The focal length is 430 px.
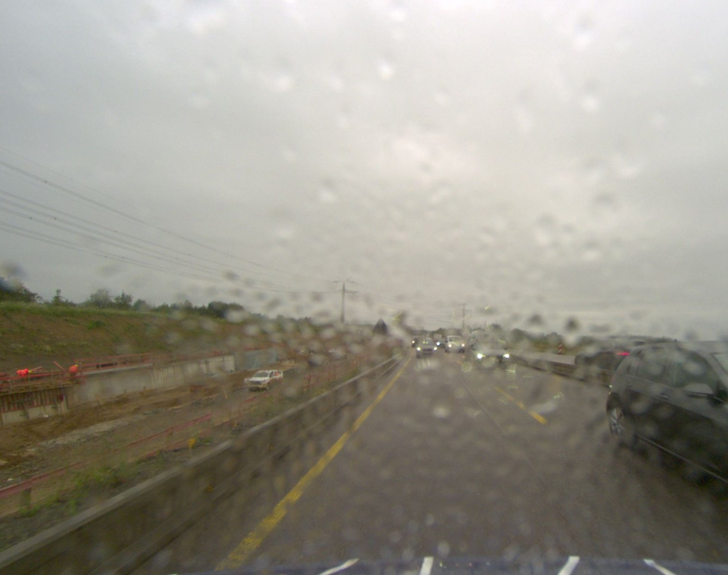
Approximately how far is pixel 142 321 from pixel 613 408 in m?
65.8

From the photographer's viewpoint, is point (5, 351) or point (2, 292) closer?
point (5, 351)

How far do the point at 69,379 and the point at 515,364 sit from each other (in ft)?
121

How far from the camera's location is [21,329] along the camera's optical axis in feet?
146

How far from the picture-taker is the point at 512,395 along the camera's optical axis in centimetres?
1132

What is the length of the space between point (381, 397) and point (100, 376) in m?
39.7

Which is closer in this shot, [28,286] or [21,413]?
[21,413]

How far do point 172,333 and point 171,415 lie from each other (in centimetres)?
3582

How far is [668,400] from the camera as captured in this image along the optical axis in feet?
13.2

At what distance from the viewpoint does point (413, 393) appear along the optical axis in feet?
42.6

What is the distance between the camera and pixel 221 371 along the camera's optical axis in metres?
64.0

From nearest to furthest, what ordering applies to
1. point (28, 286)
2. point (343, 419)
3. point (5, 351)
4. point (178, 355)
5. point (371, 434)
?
point (371, 434)
point (343, 419)
point (5, 351)
point (178, 355)
point (28, 286)

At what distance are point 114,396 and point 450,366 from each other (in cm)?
3510

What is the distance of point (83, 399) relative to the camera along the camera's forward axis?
40673mm

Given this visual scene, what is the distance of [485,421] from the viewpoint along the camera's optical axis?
800cm

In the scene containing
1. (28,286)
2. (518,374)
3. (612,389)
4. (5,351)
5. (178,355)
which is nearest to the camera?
(612,389)

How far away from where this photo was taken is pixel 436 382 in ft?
51.2

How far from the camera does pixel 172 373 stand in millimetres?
53217

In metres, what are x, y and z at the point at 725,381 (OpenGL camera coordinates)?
(4.52, -1.13, -4.60)

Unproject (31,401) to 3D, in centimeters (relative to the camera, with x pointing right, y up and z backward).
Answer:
(-2455, -890, -3612)

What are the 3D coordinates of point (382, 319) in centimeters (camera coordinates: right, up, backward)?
(152, -211, -2830)

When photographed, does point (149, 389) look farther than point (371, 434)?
Yes

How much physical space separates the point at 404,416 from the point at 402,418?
10 cm
